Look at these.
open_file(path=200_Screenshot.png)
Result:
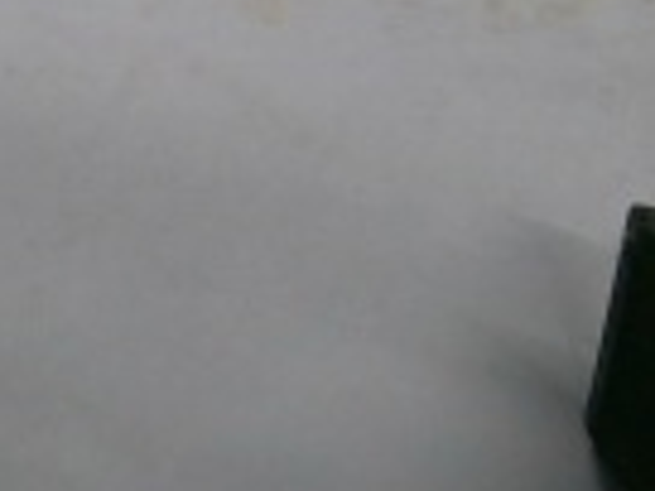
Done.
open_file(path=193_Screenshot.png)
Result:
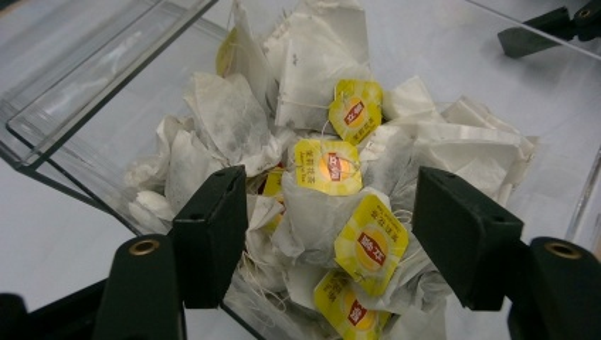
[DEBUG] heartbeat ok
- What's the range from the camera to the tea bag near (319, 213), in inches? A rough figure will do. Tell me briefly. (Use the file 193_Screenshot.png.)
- That's 4 in.
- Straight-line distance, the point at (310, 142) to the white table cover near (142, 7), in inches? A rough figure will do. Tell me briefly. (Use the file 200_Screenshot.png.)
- It comes to 1 in.
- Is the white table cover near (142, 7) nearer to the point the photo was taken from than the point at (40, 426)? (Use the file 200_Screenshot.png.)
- no
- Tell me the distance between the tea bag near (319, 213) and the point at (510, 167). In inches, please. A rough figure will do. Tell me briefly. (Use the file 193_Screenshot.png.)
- The distance is about 4 in.
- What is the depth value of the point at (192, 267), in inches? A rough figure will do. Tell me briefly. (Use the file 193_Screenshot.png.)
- Roughly 3 in.
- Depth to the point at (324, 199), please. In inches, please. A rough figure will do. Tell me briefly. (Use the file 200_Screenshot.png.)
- The point at (324, 199) sits about 5 in away.
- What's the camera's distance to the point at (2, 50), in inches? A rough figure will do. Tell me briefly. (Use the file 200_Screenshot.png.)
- Around 4 in.
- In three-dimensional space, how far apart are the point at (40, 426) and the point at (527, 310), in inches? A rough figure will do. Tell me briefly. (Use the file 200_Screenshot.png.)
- Around 2 in.
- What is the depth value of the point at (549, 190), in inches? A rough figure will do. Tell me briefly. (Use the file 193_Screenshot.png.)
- 8 in.
